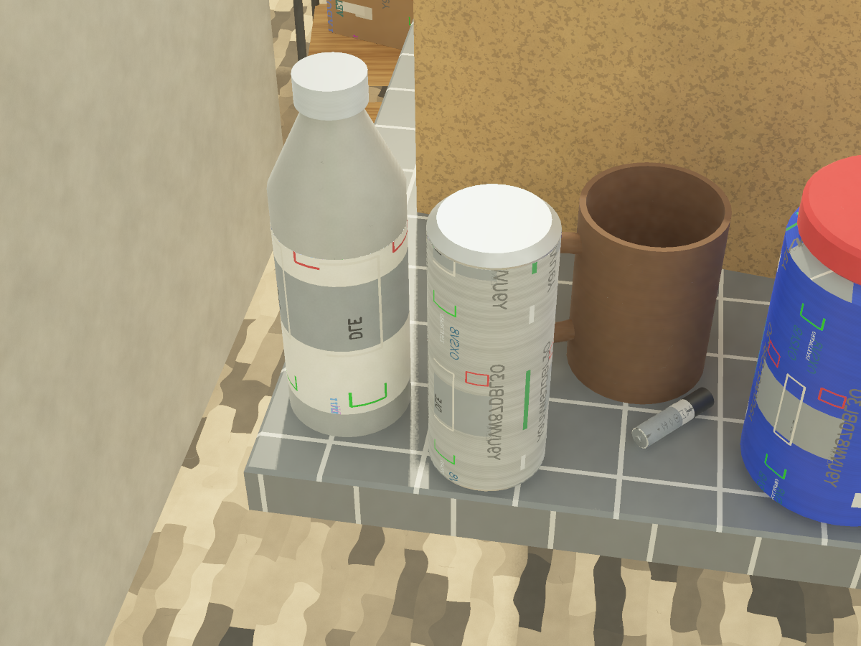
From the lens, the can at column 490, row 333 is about 20 inches away.
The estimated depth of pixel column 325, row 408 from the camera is 23 inches.
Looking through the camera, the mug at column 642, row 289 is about 23 inches away.
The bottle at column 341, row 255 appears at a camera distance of 21 inches.
